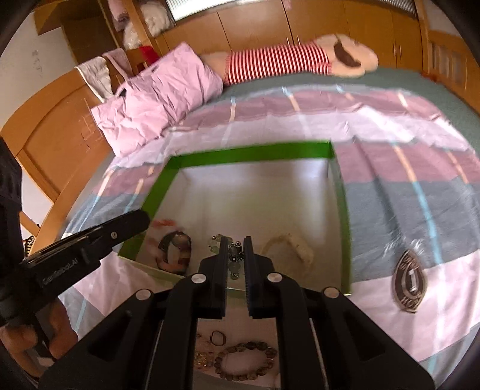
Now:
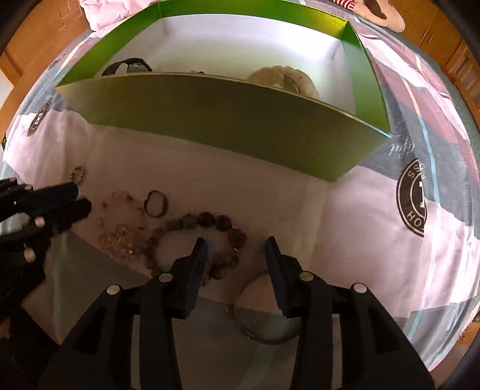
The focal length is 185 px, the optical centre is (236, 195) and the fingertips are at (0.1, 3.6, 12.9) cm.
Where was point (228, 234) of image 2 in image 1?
[265, 352]
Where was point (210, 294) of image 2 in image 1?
[258, 383]
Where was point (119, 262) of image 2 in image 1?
[196, 371]
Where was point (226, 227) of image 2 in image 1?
[264, 348]
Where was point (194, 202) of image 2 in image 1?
[242, 336]
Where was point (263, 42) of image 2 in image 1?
[266, 182]
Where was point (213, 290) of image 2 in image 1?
[260, 381]
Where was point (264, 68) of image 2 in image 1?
[273, 238]
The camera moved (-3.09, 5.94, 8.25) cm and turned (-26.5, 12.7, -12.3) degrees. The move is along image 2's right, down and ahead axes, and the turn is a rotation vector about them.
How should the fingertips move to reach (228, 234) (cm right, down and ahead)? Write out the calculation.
Same point in image 1: (265, 352)
Lens distortion: large, but it has little effect on this depth
Corrected for the turn = (265, 352) rotated by (26.5, -12.7, 12.3) degrees = (203, 239)
Parallax in x = 203 − 228 = -25 px
Pixels from centre = 203 − 236 = -33 px
Depth = (focal length × move right − pixels from centre × move ahead) ÷ parallax = (185 × (-3.09) − (-33) × 8.25) ÷ (-25) = (-571.65 − (-272.25)) ÷ (-25) = -299.4 ÷ (-25) = 12.0 cm
Right of the camera = (x − centre x) × depth ÷ focal length = (228 − 236) × 12.0 ÷ 185 = -0.5 cm
Down from the camera = (y − centre y) × depth ÷ focal length = (234 − 195) × 12.0 ÷ 185 = 2.5 cm
From the fingertips = (right, down, depth) − fingertips = (-0.5, 2.5, 12.0) − (0.1, 3.6, 12.9) = (-0.6, -1.1, -0.9) cm
Between the fingers? maybe
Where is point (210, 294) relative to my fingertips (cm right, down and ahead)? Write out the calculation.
Same point in image 1: (258, 383)
Lens distortion: too large to triangulate
Depth ≈ 11.4 cm
Right of the camera ≈ -1.8 cm
Down from the camera ≈ 6.8 cm
From the fingertips = (right, down, depth) − fingertips = (-1.8, 6.8, 11.4) − (0.1, 3.6, 12.9) = (-1.9, 3.2, -1.5) cm
Between the fingers? no
